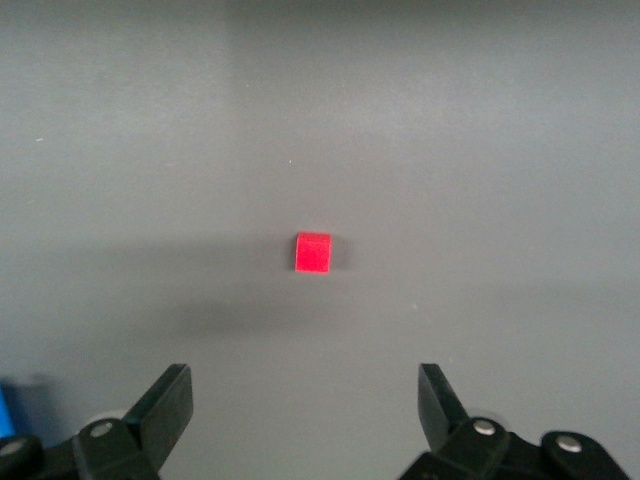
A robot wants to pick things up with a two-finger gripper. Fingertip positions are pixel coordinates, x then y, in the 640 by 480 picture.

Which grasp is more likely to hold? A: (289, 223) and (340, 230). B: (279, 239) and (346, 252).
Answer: B

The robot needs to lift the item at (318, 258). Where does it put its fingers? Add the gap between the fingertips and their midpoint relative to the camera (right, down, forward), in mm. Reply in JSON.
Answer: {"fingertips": [[287, 248], [338, 252]], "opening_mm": 57, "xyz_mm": [-11, 10, 438]}

